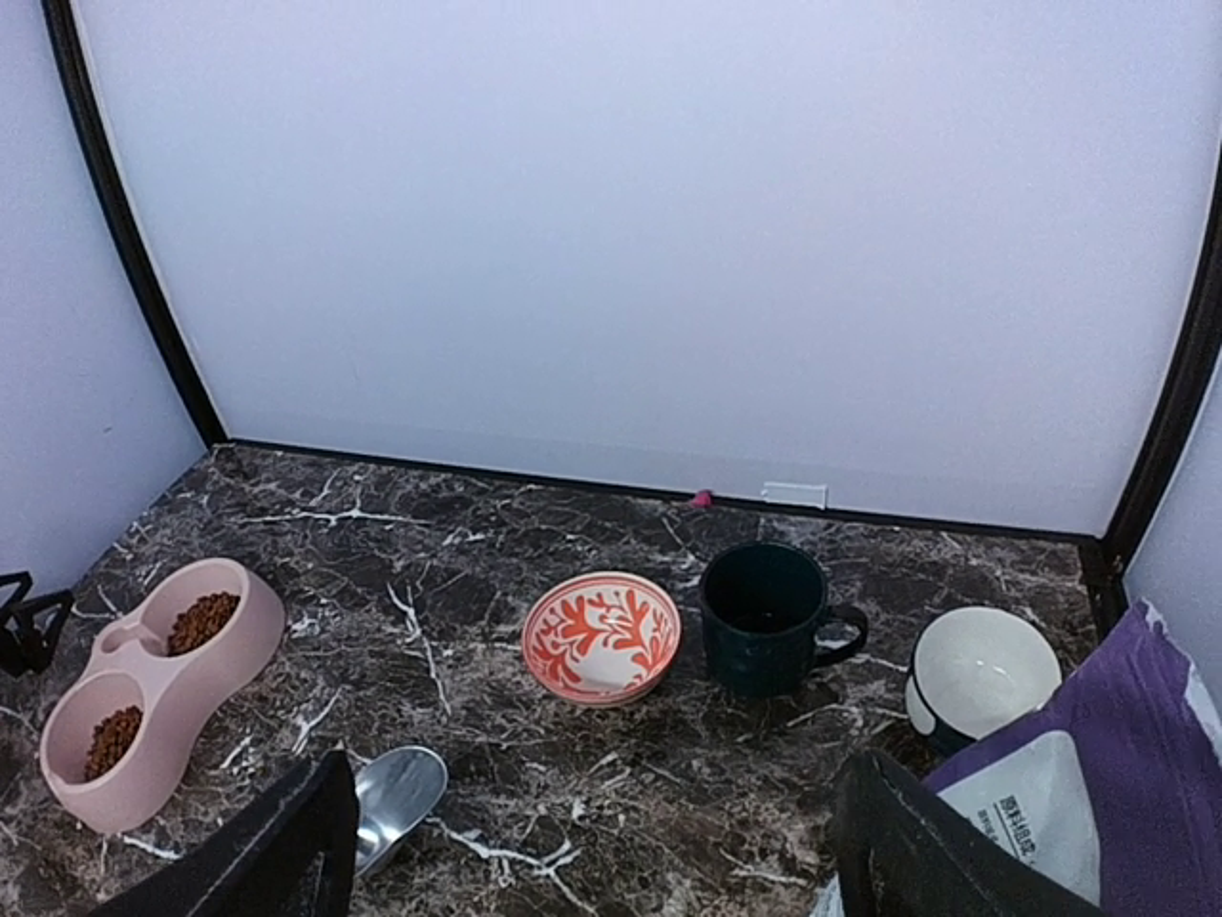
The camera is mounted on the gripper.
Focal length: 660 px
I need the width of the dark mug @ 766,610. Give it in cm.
approx. 9.6 centimetres
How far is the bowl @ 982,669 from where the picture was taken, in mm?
approx. 375 millimetres
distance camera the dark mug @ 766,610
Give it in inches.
approx. 18.9 inches
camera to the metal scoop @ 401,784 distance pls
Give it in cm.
approx. 37.0 centimetres
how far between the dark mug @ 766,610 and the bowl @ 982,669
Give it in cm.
approx. 17.1 centimetres
